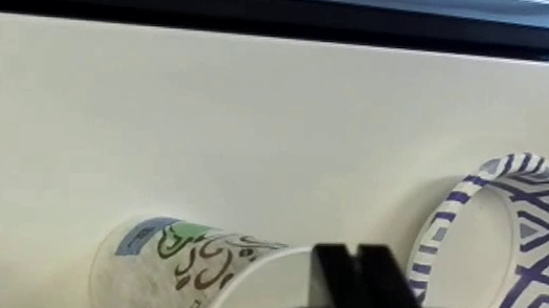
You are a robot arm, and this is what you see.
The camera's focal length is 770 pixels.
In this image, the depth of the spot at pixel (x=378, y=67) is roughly 42.5 centimeters.
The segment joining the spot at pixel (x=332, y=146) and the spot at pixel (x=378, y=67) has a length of 5.0 centimeters.
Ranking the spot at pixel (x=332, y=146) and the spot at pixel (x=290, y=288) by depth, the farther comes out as the spot at pixel (x=332, y=146).
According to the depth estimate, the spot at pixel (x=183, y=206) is 36.7 centimeters from the camera.
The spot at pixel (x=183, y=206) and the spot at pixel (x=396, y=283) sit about 22.8 centimeters from each other.
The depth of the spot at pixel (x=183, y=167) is 36.3 centimeters.
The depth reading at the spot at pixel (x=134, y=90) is 34.1 centimeters.
